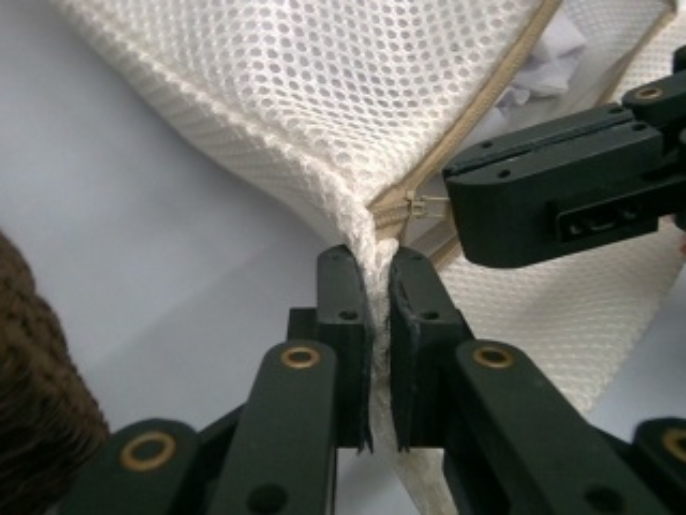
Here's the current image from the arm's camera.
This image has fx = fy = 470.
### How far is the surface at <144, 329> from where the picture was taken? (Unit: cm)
13.3 cm

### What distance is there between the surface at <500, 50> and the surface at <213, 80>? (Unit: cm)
6.7 cm

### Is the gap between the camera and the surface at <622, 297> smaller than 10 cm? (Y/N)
N

